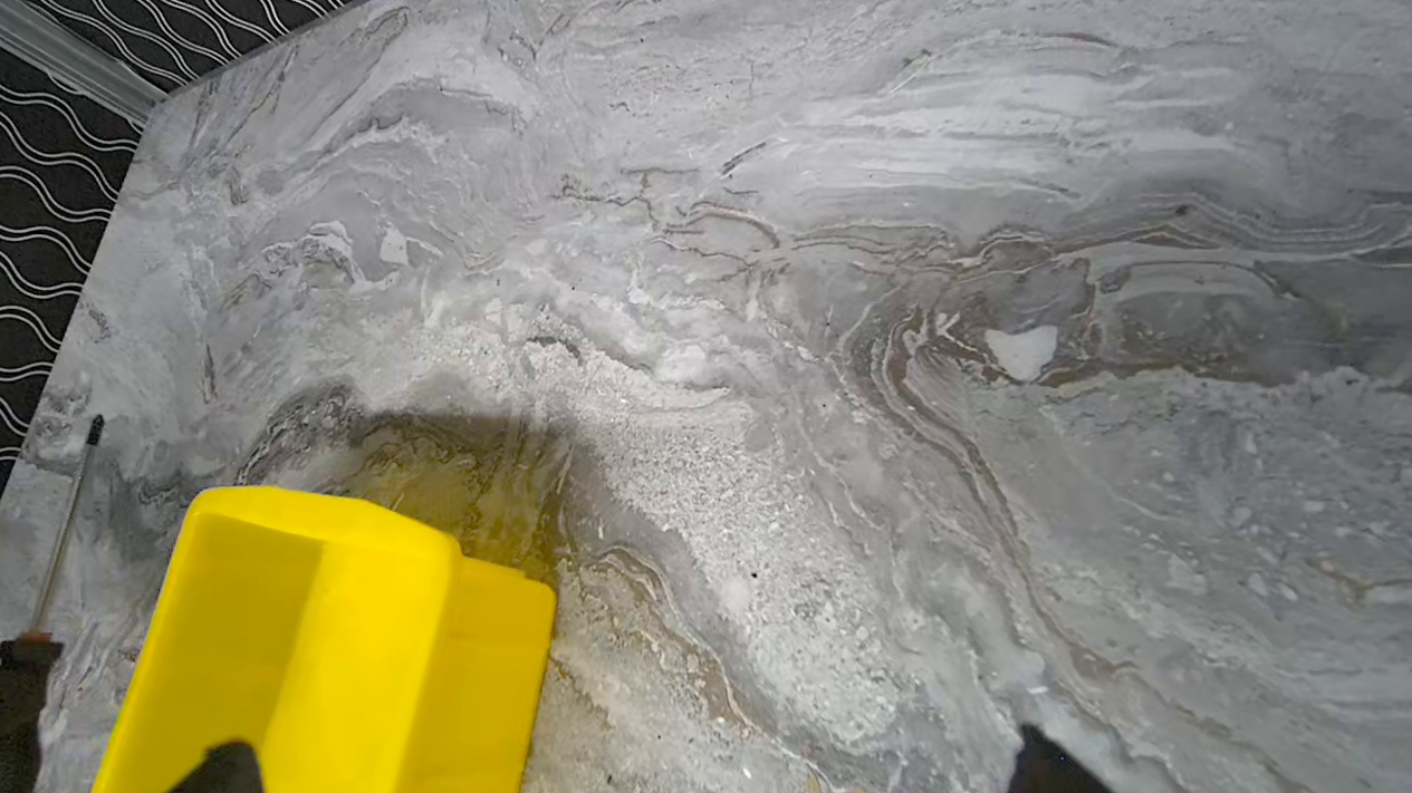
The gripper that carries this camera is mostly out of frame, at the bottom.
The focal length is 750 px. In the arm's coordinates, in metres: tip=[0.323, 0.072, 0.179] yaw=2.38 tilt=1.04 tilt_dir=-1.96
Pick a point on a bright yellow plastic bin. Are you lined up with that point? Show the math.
Bright yellow plastic bin: at (351, 648)
Going straight down, the gripper lands at: (926, 768)
Offset right in the picture: about -0.261 m
Offset up in the picture: about 0.049 m
Picture right, in the arm's axes = (cos(yaw), sin(yaw)) = (cos(2.38), sin(2.38)) = (-0.724, 0.690)
Picture up, in the arm's axes = (-sin(yaw), cos(yaw)) = (-0.690, -0.724)
Move = offset right * picture right + offset up * picture up = -0.261 * (-0.724, 0.690) + 0.049 * (-0.690, -0.724) = (0.155, -0.216) m
New position = tip + move = (0.323, 0.072) + (0.155, -0.216) = (0.478, -0.144) m
Length of the move = sqrt(0.155^2 + (-0.216)^2) = 0.266 m
Lined up (within 0.02 m)? 0.266 >= 0.02, so no
